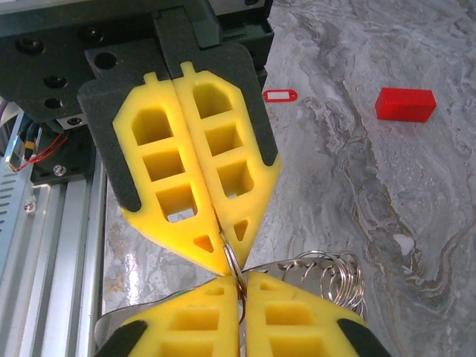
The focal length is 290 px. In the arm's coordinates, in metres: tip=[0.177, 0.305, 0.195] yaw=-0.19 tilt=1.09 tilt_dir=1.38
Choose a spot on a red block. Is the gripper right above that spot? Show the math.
Red block: pixel (402, 104)
Spot straight below the gripper: (245, 353)
Error right in the image ≈ 0.199 m
Error up in the image ≈ 0.252 m
Image right, in the arm's axes = (cos(yaw), sin(yaw)) = (cos(-0.19), sin(-0.19)) = (0.982, -0.189)
Image up, in the arm's axes = (-sin(yaw), cos(yaw)) = (0.189, 0.982)
Move = error right × image right + error up × image up = 0.199 × (0.982, -0.189) + 0.252 × (0.189, 0.982) = (0.243, 0.210) m
Goal = tip + move = (0.177, 0.305) + (0.243, 0.210) = (0.420, 0.515) m
Distance to move = √(0.243² + 0.210²) = 0.321 m
Lined up (within 0.02 m)? 0.321 ≥ 0.02, so no
